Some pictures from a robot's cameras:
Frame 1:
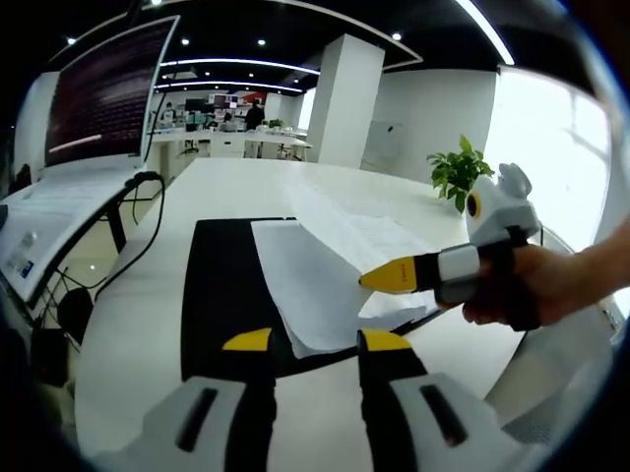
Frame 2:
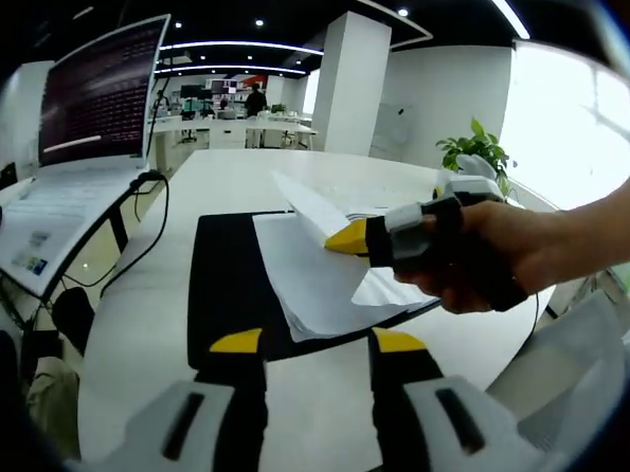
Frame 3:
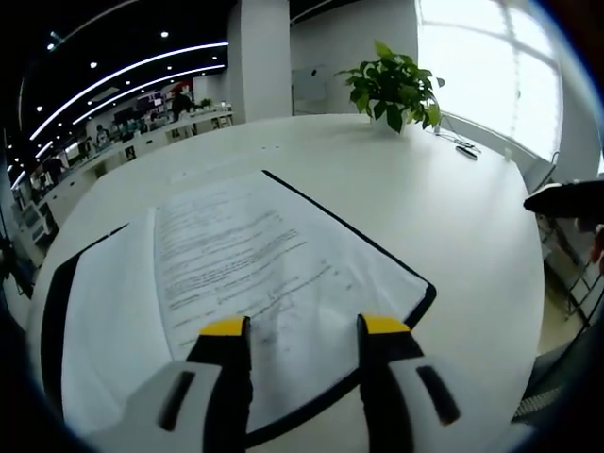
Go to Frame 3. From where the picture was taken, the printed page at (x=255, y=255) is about 0.17 metres away.
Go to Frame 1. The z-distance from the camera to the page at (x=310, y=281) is 0.28 metres.
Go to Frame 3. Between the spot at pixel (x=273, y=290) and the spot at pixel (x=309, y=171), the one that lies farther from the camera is the spot at pixel (x=309, y=171).
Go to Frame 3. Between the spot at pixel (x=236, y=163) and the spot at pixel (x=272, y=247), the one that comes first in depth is the spot at pixel (x=272, y=247).
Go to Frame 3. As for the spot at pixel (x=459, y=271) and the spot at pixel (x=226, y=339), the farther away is the spot at pixel (x=459, y=271).
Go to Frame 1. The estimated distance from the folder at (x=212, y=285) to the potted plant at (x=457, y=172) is 1.02 metres.
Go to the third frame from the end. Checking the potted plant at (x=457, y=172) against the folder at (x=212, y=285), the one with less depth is the folder.
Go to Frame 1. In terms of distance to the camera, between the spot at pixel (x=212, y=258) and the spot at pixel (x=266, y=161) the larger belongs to the spot at pixel (x=266, y=161).
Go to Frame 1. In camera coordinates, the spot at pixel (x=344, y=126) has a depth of 2.65 metres.
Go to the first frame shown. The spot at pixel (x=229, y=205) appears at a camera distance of 0.45 metres.
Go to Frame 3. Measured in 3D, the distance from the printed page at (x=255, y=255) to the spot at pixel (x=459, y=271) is 0.20 metres.
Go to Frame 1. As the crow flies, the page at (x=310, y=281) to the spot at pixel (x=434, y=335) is 0.19 metres.
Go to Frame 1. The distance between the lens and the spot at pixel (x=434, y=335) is 0.22 metres.
